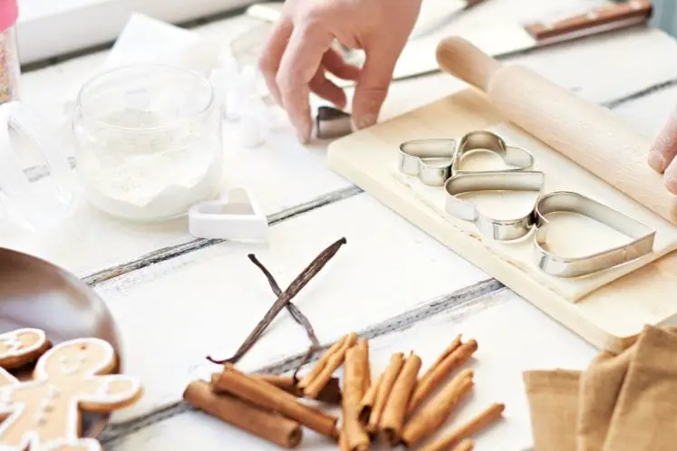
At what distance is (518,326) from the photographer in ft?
3.40

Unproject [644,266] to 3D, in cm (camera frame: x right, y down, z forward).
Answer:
(28, 4, 107)

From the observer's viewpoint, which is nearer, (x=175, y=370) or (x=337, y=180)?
(x=175, y=370)

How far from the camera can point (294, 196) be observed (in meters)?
1.20

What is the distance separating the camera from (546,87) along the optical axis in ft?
4.03

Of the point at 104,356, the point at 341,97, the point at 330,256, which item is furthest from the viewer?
the point at 341,97

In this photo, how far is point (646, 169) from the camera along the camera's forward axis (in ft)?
3.67

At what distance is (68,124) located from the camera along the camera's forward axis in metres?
1.24

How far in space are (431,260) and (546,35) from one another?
458mm

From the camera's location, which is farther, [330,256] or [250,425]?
[330,256]

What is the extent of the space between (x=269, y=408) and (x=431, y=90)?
0.57 meters

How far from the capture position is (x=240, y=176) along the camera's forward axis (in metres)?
1.23

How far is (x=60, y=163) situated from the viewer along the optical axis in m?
1.12

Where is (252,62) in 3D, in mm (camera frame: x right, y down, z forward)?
(-102, -193, 1401)

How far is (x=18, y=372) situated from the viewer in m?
0.92

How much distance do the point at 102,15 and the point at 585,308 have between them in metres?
0.73

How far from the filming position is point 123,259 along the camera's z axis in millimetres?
1106

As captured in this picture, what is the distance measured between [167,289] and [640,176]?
458mm

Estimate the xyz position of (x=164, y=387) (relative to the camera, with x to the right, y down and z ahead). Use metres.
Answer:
(-0.14, 0.13, 0.97)

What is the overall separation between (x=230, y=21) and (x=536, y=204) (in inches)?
23.1

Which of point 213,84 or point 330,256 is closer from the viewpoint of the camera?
point 330,256

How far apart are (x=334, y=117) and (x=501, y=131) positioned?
0.18 m

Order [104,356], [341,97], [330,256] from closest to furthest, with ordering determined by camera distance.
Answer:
[104,356] → [330,256] → [341,97]
